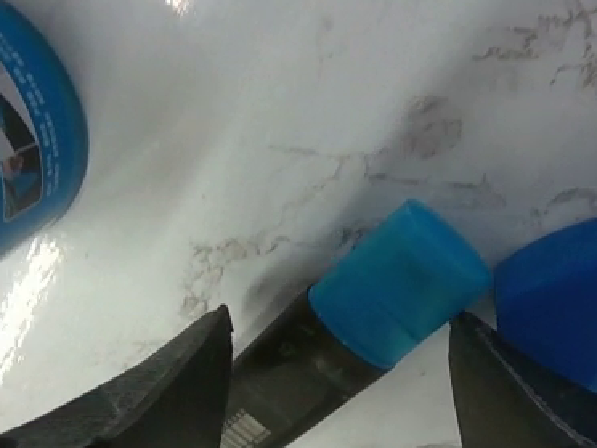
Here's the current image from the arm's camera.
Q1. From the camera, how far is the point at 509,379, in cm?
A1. approximately 9.6 cm

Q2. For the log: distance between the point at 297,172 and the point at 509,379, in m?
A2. approximately 0.068 m

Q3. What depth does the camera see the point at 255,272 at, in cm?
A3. approximately 15.6 cm

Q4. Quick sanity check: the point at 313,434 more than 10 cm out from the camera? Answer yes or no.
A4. yes

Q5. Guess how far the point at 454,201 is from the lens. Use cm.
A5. approximately 13.7 cm

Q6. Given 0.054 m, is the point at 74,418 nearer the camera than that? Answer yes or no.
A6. no

